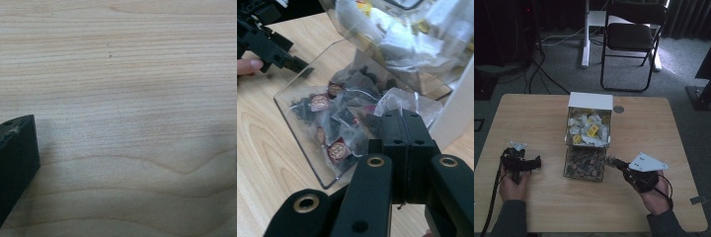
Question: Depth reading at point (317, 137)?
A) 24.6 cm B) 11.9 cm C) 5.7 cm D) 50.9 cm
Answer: A) 24.6 cm

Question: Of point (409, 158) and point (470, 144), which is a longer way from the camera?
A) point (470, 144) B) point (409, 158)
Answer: A) point (470, 144)

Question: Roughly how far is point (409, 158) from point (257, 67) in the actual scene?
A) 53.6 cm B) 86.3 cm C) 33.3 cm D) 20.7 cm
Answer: C) 33.3 cm

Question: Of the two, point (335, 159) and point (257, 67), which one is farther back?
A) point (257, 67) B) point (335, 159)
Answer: A) point (257, 67)

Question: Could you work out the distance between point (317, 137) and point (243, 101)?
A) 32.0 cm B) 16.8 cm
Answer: B) 16.8 cm

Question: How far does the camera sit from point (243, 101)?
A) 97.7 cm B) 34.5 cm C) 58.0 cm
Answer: B) 34.5 cm

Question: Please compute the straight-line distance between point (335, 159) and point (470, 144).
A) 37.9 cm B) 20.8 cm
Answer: B) 20.8 cm

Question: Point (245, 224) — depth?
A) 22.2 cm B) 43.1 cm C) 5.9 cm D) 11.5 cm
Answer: A) 22.2 cm

